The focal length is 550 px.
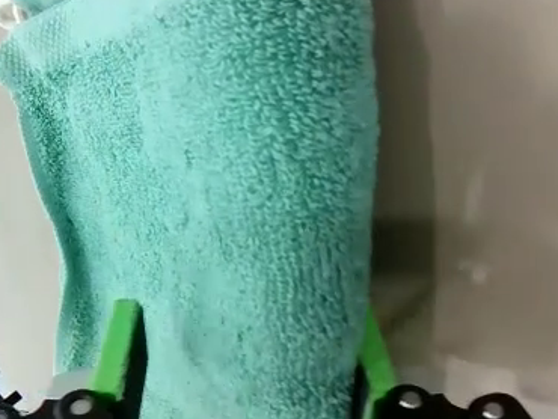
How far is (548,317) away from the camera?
12.1 centimetres

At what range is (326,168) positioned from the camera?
0.111 m

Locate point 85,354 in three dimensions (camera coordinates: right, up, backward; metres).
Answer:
(-0.085, -0.066, -0.228)

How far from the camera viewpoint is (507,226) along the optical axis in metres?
0.121

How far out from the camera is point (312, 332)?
121mm

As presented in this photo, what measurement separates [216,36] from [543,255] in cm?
8.8

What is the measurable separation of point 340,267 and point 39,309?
30.8 cm

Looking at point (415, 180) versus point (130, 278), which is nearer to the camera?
point (415, 180)

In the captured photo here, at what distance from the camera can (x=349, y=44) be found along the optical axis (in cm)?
10.4

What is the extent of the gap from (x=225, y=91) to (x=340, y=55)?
25 millimetres

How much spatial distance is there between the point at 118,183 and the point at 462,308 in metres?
0.113

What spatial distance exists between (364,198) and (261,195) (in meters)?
0.022

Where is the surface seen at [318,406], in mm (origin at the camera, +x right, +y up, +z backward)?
(10, -48, -128)

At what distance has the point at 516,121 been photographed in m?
0.111

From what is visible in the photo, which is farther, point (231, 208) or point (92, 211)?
point (92, 211)

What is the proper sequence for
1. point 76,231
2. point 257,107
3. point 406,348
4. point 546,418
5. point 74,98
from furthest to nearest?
point 76,231 → point 74,98 → point 406,348 → point 546,418 → point 257,107

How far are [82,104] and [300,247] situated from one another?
4.11 inches

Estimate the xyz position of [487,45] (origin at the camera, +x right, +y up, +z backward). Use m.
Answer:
(0.045, 0.034, -0.108)

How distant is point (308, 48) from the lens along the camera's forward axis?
10.2 centimetres

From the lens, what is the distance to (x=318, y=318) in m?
0.121

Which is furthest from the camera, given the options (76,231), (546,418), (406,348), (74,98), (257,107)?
(76,231)

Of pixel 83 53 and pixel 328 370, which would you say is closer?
pixel 328 370

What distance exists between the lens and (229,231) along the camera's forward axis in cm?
12.4
